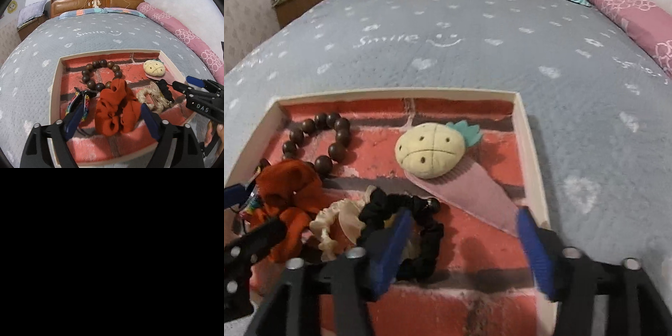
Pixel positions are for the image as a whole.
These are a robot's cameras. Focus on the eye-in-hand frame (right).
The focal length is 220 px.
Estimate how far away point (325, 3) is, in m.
0.880
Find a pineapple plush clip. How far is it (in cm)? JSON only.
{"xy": [430, 150], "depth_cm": 16.1}
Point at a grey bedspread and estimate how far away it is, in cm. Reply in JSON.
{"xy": [604, 96], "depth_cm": 28.6}
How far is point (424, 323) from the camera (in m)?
0.118
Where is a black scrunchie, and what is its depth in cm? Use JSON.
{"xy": [419, 232], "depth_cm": 15.0}
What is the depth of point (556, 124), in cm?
24.0
